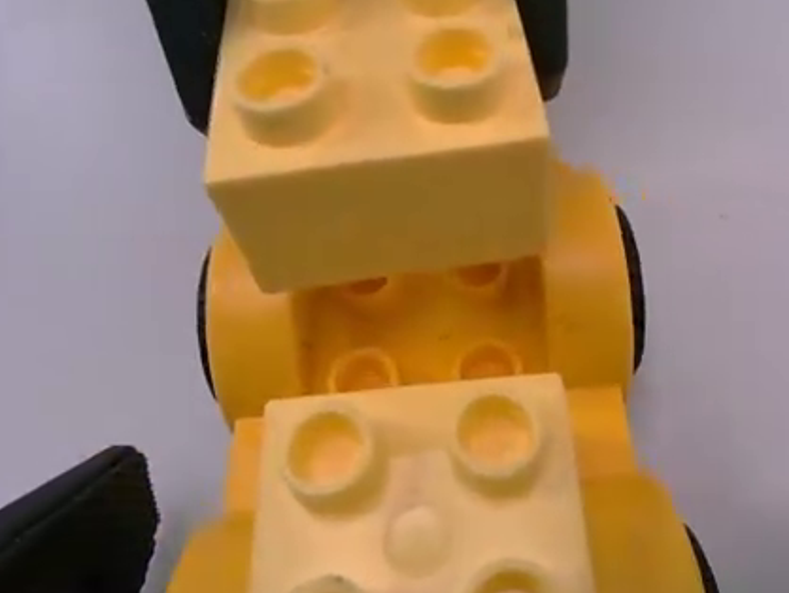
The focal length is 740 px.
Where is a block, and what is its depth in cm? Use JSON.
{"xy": [380, 142], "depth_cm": 7.4}
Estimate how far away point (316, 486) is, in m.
0.071
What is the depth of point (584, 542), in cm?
6.8
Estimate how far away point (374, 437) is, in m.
0.073
